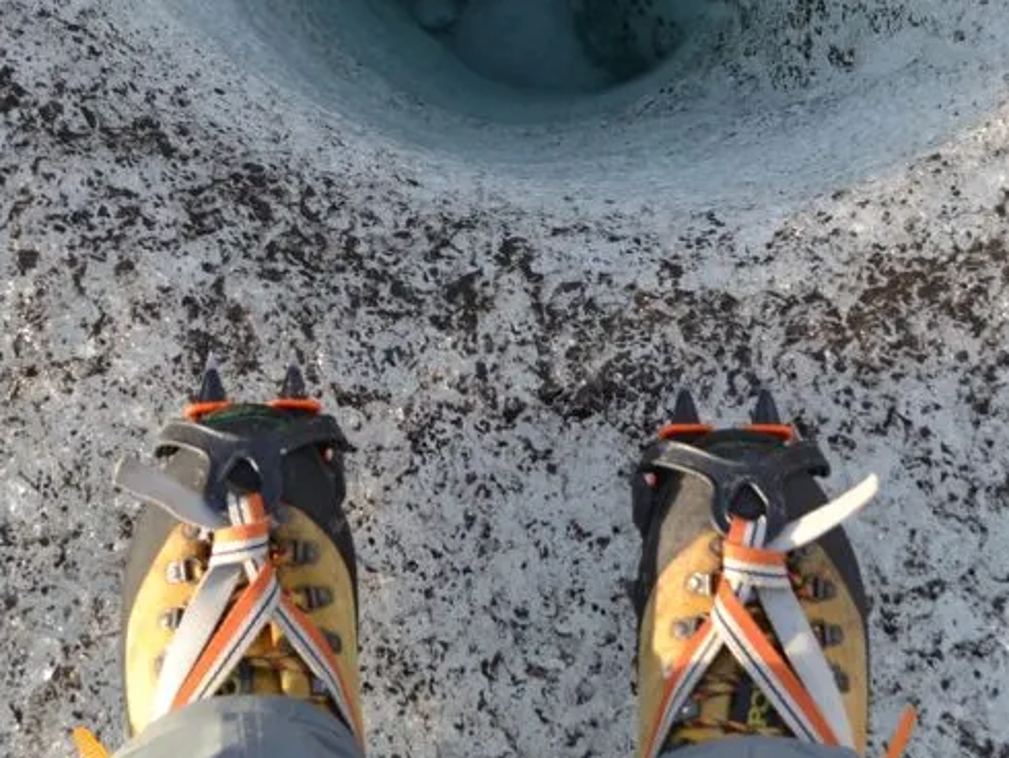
**Question:** Does the yellow leather boot at <239, 561> measure less than 0.2 meters from side to side?
a) No
b) Yes
**Answer:** b

**Question:** Distance of the mountaineering boot at <748, 590> relative to the yellow leather boot at <239, 561>?
a) 0.041 meters
b) 0.137 meters
c) 0.251 meters
d) 0.075 meters
**Answer:** c

**Question:** Give your best guess for how wide the mountaineering boot at <748, 590> is.
a) 0.402 meters
b) 0.059 meters
c) 0.112 meters
d) 0.213 meters
**Answer:** c

